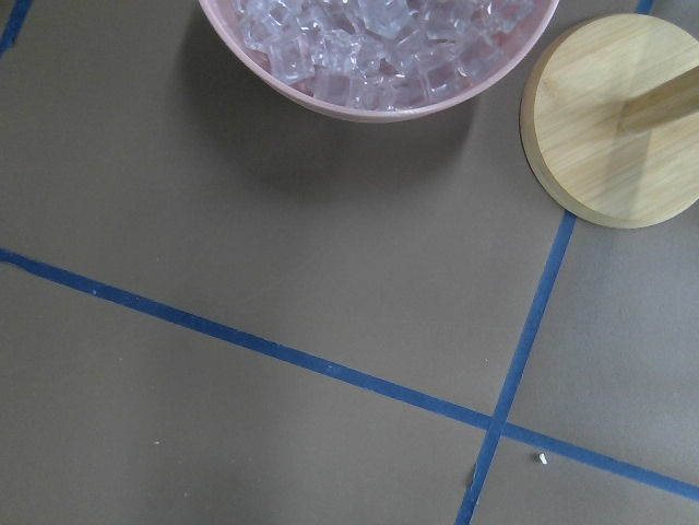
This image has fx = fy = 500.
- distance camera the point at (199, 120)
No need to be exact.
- The distance between the lens and the point at (199, 120) is 341 mm.
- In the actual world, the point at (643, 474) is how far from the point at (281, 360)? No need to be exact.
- Between the point at (643, 474) and the point at (281, 360), the distance is 268 mm.
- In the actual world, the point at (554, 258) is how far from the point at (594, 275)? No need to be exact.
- The distance from the point at (554, 258) to the point at (594, 275) is 31 mm.
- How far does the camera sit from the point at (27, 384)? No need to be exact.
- In this image, the depth of the point at (27, 384) is roughly 331 mm.
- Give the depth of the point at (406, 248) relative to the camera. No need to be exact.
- In camera coordinates, the point at (406, 248) has a depth of 349 mm.
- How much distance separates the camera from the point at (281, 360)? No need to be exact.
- The camera's distance to the point at (281, 360) comes out to 342 mm.
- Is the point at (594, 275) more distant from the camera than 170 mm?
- yes
